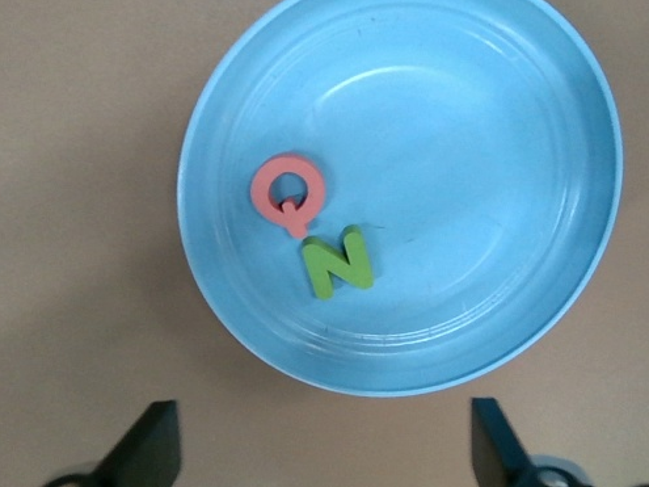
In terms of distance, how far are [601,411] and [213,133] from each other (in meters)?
0.279

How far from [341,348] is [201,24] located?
0.163 metres

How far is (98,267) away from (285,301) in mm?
88

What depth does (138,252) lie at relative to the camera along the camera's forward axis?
244 millimetres

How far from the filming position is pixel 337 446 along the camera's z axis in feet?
0.975

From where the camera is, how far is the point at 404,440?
11.79 inches

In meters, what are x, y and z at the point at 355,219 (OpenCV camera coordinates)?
(0.015, -0.011, 0.238)

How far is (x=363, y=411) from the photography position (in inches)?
11.37

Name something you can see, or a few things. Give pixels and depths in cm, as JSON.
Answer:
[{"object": "blue plate", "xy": [460, 145], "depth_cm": 22.8}]

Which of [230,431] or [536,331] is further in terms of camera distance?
[230,431]

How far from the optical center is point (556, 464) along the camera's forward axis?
12.37 inches

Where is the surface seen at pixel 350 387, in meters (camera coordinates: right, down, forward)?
(0.013, 0.072, 0.256)

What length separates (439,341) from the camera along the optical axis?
263 mm

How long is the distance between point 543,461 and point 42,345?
29.3cm

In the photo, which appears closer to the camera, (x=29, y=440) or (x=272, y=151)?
(x=272, y=151)

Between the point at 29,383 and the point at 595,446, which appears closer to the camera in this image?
the point at 29,383

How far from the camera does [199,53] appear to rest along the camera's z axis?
0.697 ft

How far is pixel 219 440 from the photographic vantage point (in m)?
0.288
